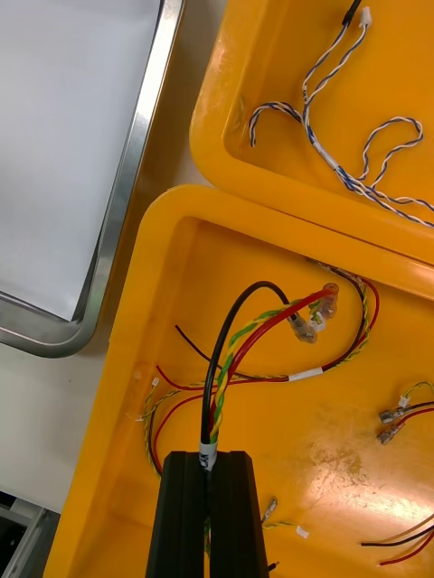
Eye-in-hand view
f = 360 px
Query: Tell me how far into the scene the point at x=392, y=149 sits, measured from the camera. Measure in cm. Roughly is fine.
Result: 21
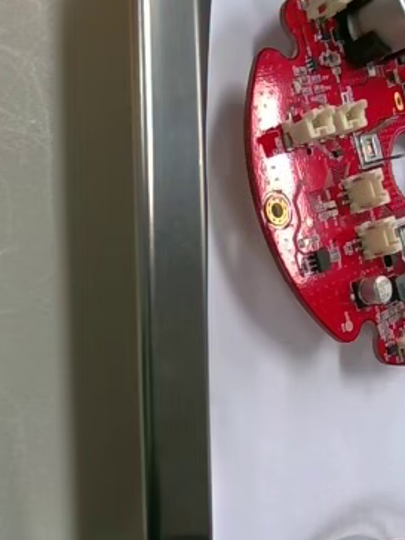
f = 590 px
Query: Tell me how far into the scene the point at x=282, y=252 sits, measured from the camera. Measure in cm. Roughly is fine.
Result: 13
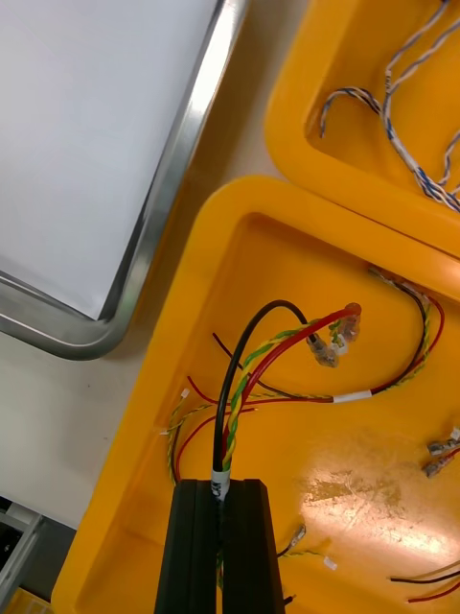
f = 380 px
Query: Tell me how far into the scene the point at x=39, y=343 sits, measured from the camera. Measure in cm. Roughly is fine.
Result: 23
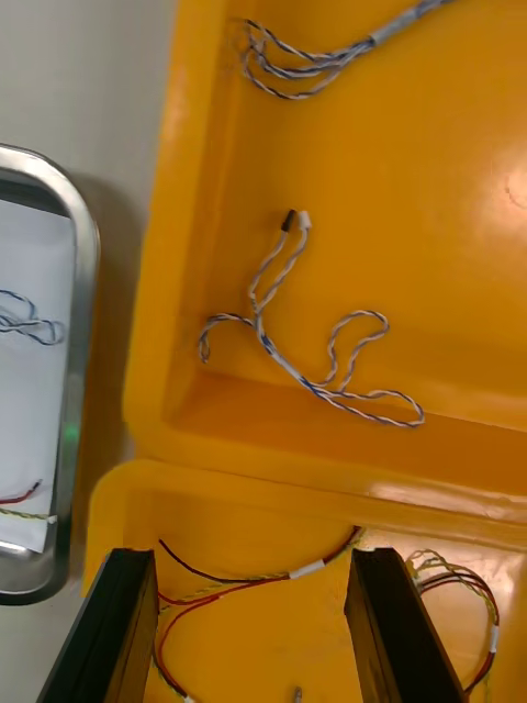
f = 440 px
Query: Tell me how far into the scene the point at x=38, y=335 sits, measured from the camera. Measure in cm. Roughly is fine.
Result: 24
